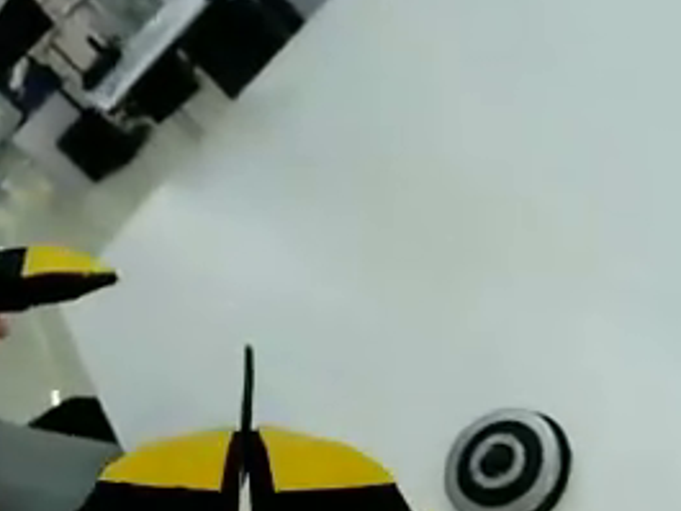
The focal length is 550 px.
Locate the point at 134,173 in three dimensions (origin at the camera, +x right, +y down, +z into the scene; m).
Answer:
(-1.239, -0.481, 3.093)

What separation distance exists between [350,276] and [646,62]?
8.31 inches

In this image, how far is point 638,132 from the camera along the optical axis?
24.0cm

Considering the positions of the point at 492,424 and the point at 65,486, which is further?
the point at 65,486

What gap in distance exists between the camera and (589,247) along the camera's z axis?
225 mm

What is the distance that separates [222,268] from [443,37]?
0.257 m

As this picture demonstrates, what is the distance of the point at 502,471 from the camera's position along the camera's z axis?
6.63 inches

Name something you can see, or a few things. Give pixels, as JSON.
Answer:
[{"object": "ring", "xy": [245, 394]}]

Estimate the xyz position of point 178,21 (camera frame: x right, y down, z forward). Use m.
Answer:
(-0.206, -0.302, 0.636)

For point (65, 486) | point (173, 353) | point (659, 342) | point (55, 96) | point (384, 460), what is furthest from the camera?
point (55, 96)

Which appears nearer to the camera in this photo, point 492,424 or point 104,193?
point 492,424

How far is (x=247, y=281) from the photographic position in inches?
14.35

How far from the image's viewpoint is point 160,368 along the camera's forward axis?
1.170ft

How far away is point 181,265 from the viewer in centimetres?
43.6

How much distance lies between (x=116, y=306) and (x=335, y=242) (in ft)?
0.774

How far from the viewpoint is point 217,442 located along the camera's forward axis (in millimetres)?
98

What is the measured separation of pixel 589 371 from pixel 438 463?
0.068m

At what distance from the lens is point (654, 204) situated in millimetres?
214
